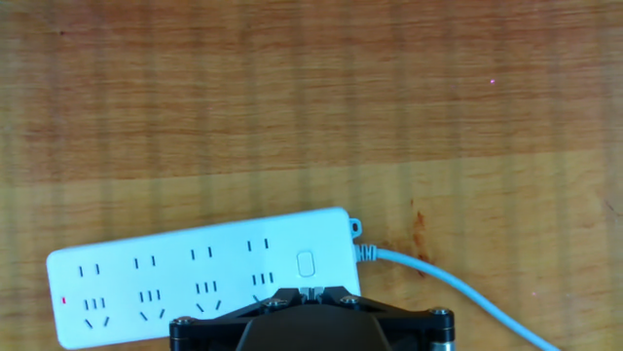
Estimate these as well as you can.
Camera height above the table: 350 millimetres
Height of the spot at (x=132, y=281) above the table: 29 millimetres
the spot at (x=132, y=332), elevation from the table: 29 millimetres
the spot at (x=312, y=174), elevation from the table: 0 millimetres
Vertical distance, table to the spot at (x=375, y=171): 0 millimetres
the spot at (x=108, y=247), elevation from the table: 29 millimetres
